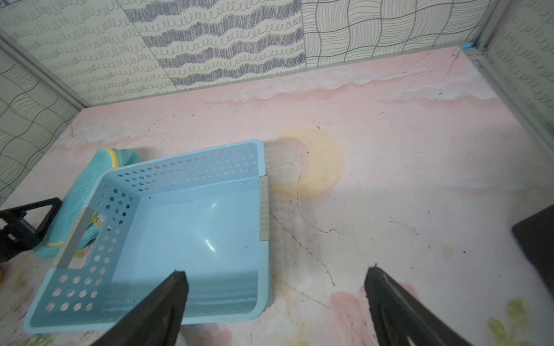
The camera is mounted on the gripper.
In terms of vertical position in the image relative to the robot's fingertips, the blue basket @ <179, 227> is further up.
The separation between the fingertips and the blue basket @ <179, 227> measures 30.1 centimetres.
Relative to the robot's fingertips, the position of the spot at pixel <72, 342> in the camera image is lower.
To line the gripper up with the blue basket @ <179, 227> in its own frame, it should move 16.9 centimetres left and 15.1 centimetres down.
